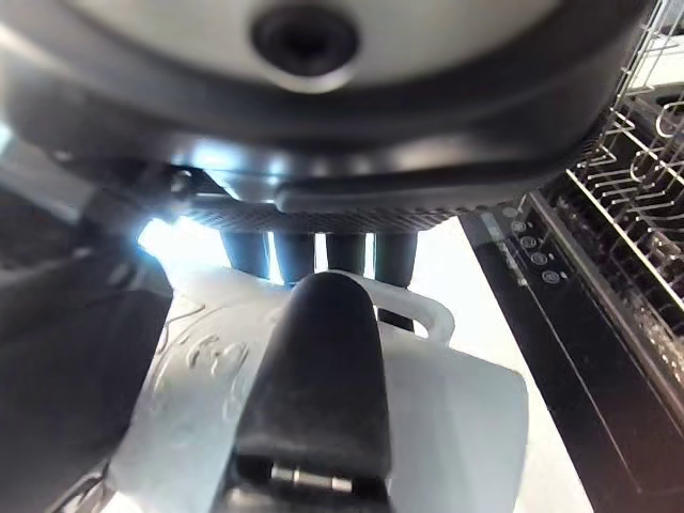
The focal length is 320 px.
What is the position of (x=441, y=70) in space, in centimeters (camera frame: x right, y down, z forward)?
(1.4, -2.8, 4.4)

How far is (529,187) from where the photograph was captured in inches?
2.50

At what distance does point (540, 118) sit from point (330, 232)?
6.4cm

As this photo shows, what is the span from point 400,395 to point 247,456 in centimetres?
4.0

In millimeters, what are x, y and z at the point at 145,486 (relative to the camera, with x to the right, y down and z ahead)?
(-42, 46, 68)

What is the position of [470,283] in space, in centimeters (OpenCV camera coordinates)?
(11.1, 1.2, 27.4)

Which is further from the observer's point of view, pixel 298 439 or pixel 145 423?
pixel 145 423

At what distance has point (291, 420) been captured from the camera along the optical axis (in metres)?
0.049

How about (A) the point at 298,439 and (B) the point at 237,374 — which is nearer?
(A) the point at 298,439

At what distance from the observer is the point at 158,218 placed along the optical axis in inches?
2.59

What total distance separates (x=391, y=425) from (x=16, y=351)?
0.068 metres

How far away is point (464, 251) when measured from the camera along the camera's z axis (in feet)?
0.976

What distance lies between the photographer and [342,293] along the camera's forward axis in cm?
7.3

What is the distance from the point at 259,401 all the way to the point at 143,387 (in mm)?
43

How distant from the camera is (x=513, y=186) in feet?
0.205

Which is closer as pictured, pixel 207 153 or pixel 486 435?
pixel 207 153

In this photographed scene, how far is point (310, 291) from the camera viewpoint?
0.074 metres

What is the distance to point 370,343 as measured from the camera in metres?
0.063

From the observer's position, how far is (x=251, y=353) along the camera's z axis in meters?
0.083

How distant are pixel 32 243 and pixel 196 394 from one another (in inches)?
1.76

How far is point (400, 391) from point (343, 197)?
1.85 inches
